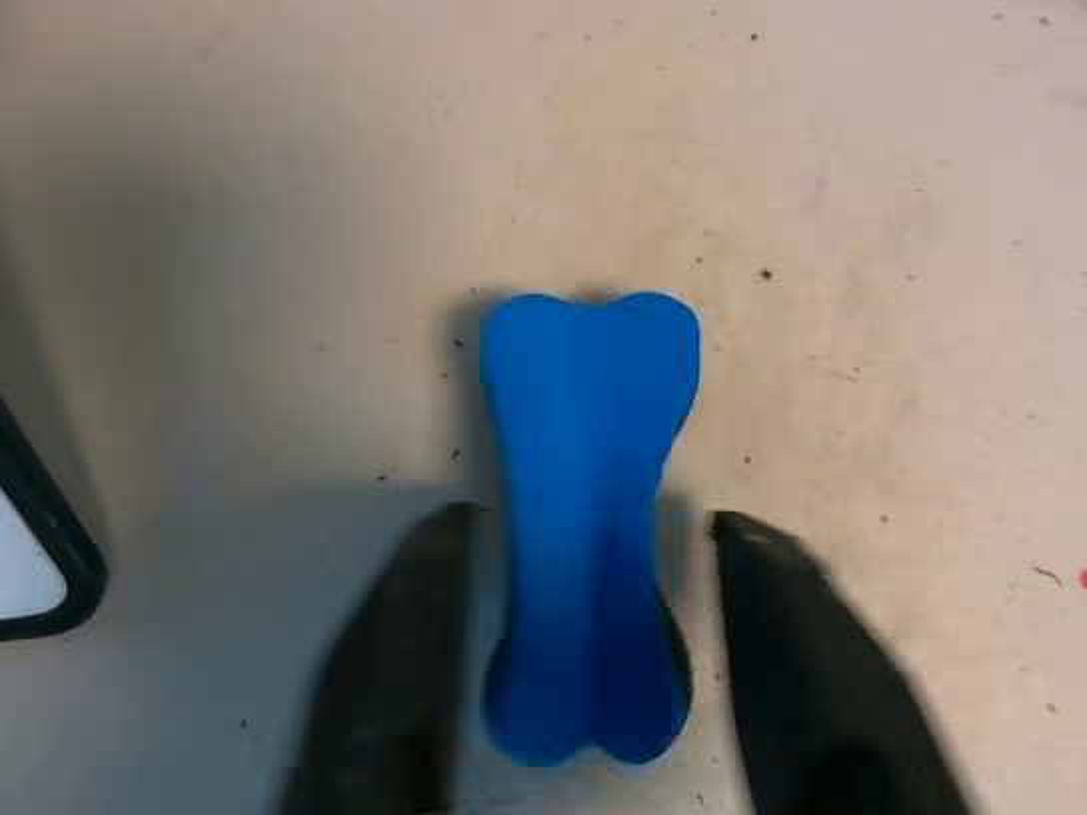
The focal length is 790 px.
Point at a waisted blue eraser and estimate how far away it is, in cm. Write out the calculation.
Position in the image: (588, 380)
Edge pixels: (590, 302), (590, 748)
Apparent span = 748 - 302 = 446 px
Real span ≈ 7.0 cm
Depth = focal length · real span / apparent span = 790 · 7.0 / 446 = 12.4 cm
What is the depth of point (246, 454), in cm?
13.8
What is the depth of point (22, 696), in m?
0.137
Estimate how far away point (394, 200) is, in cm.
13.8
